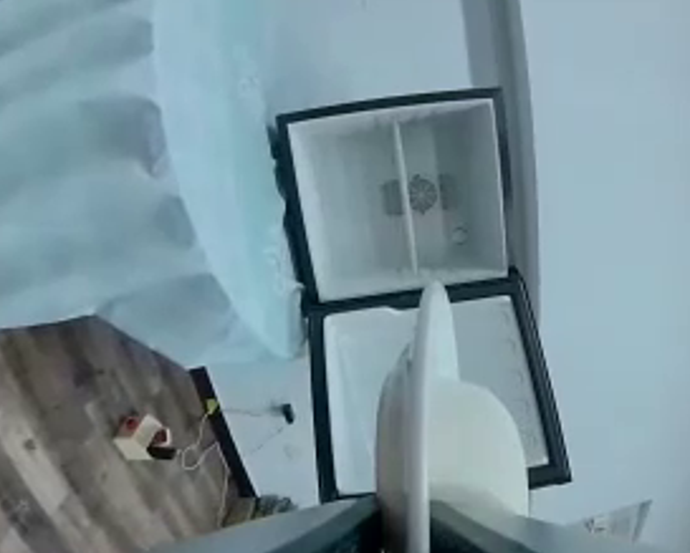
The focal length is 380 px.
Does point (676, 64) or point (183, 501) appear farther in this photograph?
point (183, 501)

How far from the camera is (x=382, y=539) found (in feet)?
0.316

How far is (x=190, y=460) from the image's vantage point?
4.750 feet

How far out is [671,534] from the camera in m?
1.554

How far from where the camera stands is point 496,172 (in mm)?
715

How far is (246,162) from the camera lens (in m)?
0.628

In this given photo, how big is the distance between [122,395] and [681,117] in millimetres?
2169

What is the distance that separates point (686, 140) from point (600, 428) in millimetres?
1252

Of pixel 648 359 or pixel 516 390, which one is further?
pixel 648 359

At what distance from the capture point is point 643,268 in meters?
1.167

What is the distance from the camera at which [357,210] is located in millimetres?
966

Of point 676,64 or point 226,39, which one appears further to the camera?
point 676,64

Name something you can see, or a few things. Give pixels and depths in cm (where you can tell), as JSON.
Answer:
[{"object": "plate", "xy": [425, 395]}, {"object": "tablecloth", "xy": [109, 140], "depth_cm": 39.4}, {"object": "food", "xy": [481, 448]}]

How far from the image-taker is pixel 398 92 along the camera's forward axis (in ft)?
4.011

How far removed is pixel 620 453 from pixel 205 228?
6.370 feet

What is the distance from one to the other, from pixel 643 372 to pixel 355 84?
1.611 m

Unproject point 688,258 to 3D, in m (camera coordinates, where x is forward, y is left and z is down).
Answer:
(1.135, -1.333, -0.093)

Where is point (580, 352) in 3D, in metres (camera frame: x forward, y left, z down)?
(1.275, -0.900, 0.289)
